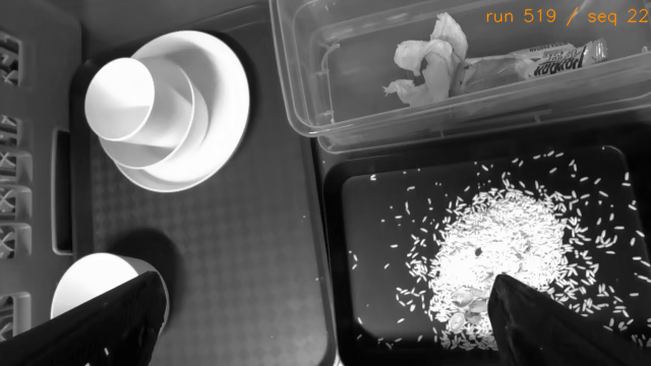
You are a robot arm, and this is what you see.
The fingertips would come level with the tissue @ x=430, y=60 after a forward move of 23.5 centimeters.
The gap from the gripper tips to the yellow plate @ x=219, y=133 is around 30.5 centimeters.
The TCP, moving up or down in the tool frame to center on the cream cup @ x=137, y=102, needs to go 1.4 centimeters up.
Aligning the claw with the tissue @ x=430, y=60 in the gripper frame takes 9.3 centimeters right and 4.8 centimeters up.
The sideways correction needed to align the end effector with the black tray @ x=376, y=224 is 5.1 centimeters right.
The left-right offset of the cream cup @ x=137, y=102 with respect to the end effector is 16.8 centimeters left.
